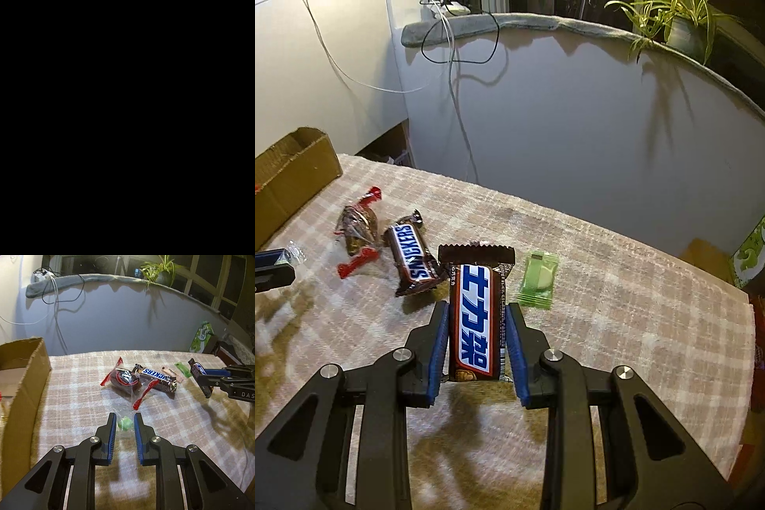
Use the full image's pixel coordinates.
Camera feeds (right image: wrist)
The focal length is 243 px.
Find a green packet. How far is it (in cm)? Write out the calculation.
Pixel: (537, 279)
Endpoints: (523, 277), (554, 282)
Size in pixels = sqrt((554 - 523)^2 + (282 - 277)^2) = 31 px
Physical size ≈ 2.4 cm
Depth = focal length * physical size / size in pixels = 243 * 2.4 / 31 = 18.8 cm
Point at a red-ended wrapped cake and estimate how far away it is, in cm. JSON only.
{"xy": [359, 232], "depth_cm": 18.2}
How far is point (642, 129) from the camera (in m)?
0.394
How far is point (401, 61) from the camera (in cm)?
53.3
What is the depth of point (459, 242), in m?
0.202
